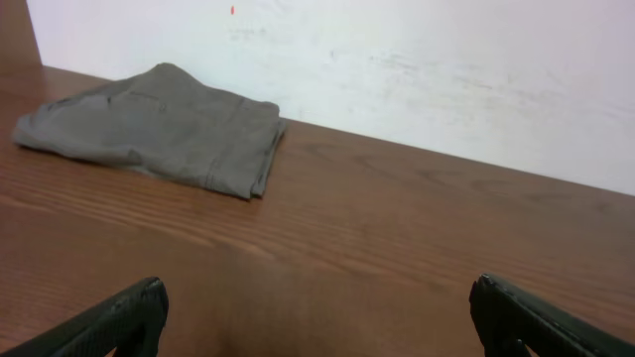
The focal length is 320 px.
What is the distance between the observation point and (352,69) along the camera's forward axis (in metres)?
0.535

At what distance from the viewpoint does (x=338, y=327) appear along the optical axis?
10.60 inches

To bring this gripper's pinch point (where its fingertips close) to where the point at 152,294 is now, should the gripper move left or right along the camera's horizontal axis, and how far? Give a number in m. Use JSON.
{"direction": "left", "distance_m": 0.045}

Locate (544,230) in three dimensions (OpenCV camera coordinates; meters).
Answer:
(0.324, 0.074, 0.461)

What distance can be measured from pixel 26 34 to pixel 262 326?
0.633 metres

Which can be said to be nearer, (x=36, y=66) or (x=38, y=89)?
(x=38, y=89)

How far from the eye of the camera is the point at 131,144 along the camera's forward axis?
0.374m

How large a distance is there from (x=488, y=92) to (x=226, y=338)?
0.534m

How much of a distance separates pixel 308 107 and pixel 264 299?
0.379 metres

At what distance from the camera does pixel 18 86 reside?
49.4 centimetres

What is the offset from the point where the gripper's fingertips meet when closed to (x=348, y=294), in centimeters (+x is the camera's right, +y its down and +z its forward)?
(2.8, 7.3, 20.5)

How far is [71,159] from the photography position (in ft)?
1.237

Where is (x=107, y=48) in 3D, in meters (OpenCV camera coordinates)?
(-0.363, -0.224, 0.545)

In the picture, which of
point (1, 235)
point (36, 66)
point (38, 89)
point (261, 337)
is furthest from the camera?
point (36, 66)

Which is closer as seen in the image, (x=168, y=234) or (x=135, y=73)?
(x=168, y=234)

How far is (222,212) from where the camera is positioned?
0.355 m

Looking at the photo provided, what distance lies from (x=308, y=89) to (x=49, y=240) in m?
0.411

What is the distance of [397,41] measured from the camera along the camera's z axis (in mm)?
507

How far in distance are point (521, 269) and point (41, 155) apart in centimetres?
58.2

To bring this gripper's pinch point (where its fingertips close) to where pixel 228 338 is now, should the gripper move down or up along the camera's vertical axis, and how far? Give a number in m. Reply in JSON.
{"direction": "down", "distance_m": 0.087}

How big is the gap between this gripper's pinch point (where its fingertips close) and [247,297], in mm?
201

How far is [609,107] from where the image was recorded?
53.9cm

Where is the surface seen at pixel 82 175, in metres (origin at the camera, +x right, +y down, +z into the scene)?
(-0.266, -0.005, 0.358)

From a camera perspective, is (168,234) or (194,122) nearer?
(168,234)

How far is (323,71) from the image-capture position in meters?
0.540

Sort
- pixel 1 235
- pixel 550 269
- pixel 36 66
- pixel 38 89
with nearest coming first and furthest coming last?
1. pixel 1 235
2. pixel 550 269
3. pixel 38 89
4. pixel 36 66

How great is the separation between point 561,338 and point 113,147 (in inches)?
16.60
